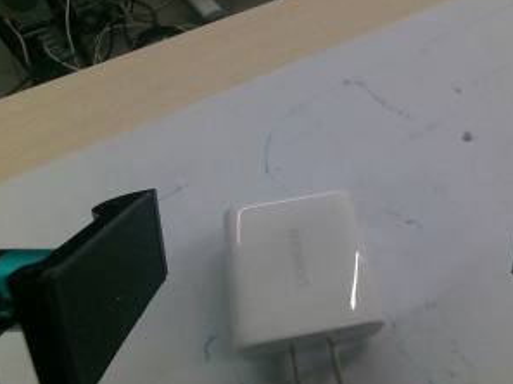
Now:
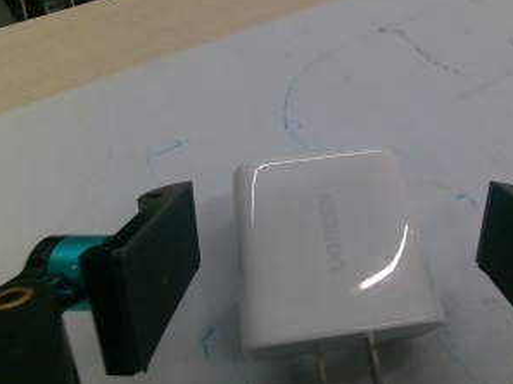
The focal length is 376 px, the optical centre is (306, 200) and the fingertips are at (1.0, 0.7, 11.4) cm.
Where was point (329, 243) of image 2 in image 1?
[296, 267]
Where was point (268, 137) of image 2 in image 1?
[252, 179]
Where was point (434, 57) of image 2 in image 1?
[389, 104]
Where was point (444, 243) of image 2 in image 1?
[396, 260]
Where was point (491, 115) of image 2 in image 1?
[436, 152]
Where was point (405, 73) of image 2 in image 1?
[365, 119]
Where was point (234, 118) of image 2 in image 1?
[224, 165]
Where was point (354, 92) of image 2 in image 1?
[323, 137]
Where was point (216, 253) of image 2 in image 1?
[212, 277]
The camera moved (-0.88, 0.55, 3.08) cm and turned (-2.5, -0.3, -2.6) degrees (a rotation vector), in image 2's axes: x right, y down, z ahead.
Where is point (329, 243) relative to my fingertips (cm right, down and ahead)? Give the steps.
Match in image 1: (296, 267)
Lens distortion: small
Corrected for the turn = (296, 267) rotated by (2.5, 0.3, 2.6) degrees = (295, 250)
Disparity in x = 295 - 329 = -34 px
Pixels from centre = 295 - 306 = -11 px
Depth = (focal length × move right - pixels from centre × move ahead) / disparity = (376 × (-0.88) - (-11) × 3.08) / (-34) = (-330.88 - (-33.88)) / (-34) = -297 / (-34) = 8.7 cm
Right of the camera = (x - centre x) × depth / focal length = (329 - 306) × 8.7 / 376 = 0.5 cm
Down from the camera = (y - centre y) × depth / focal length = (243 - 200) × 8.7 / 376 = 1.0 cm
Offset = (right, down, depth) - fingertips = (0.5, 1.0, 8.7) - (1.0, 0.7, 11.4) = (-0.5, 0.3, -2.7) cm
Between the fingers? maybe
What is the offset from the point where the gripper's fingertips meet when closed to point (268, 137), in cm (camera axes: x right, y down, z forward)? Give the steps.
Match in image 1: (252, 179)
Lens distortion: small
Corrected for the turn = (252, 179) rotated by (2.5, 0.3, 2.6) degrees = (255, 160)
Disparity in y = 160 - 137 = 23 px
Pixels from centre = 160 - 200 = -40 px
Depth = (focal length × move down - pixels from centre × move ahead) / disparity = (376 × 0.55 - (-40) × 3.08) / 23 = (206.8 - (-123.2)) / 23 = 330 / 23 = 14.3 cm
Right of the camera = (x - centre x) × depth / focal length = (268 - 306) × 14.3 / 376 = -1.4 cm
Down from the camera = (y - centre y) × depth / focal length = (137 - 200) × 14.3 / 376 = -2.4 cm
Offset = (right, down, depth) - fingertips = (-1.4, -2.4, 14.3) - (1.0, 0.7, 11.4) = (-2.4, -3.1, 2.9) cm
Between the fingers? no
